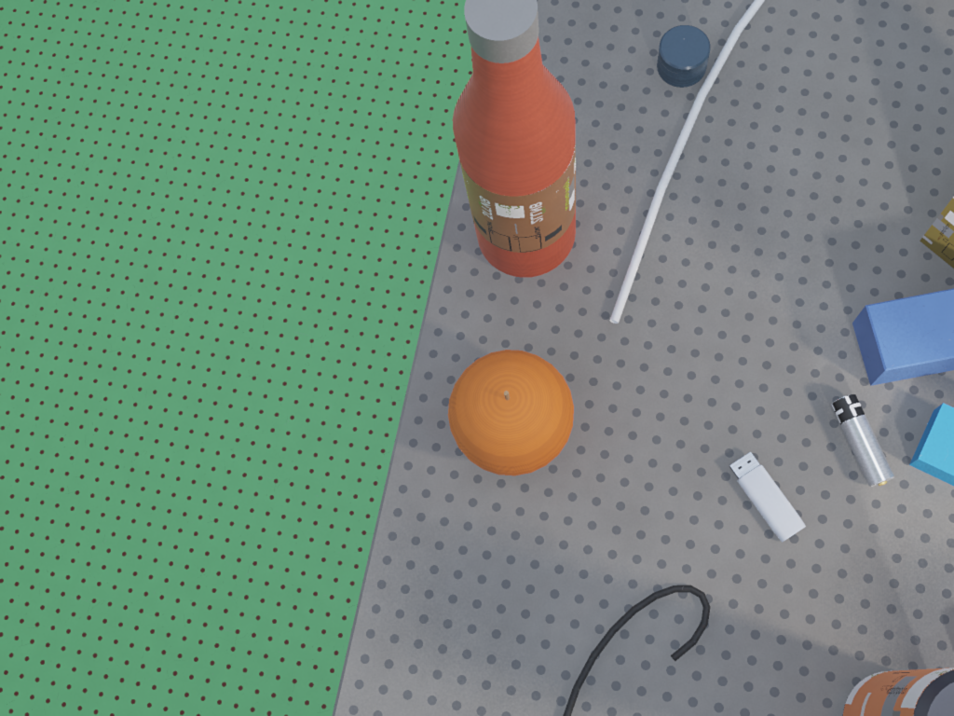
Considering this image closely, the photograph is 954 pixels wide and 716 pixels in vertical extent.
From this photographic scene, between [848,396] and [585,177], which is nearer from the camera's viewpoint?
[848,396]

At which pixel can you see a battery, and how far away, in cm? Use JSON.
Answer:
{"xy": [863, 440], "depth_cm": 60.4}

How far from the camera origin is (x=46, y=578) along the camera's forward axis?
4.338 feet

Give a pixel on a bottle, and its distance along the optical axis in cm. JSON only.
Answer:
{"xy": [515, 143], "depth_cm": 51.5}

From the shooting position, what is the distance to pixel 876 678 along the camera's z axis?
555mm

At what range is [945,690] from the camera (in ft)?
1.49

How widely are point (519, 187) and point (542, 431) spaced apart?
0.13m

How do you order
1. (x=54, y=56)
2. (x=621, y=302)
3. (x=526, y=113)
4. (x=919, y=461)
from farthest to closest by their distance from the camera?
(x=54, y=56), (x=621, y=302), (x=919, y=461), (x=526, y=113)

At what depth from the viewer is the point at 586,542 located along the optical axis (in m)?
0.62

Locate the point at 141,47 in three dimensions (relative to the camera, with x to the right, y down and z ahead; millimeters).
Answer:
(-462, -428, 1523)

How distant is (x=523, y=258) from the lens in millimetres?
634

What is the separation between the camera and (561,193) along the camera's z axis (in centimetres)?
57.3

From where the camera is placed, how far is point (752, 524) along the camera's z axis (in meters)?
0.61

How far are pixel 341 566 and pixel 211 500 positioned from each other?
0.590 ft

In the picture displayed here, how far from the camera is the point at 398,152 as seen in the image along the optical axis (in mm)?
1442

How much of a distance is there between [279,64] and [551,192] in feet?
3.38

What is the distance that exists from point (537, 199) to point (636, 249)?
4.58 inches

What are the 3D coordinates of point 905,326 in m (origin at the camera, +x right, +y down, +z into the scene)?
(0.233, -0.017, 0.601)

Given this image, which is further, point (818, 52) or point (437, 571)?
point (818, 52)
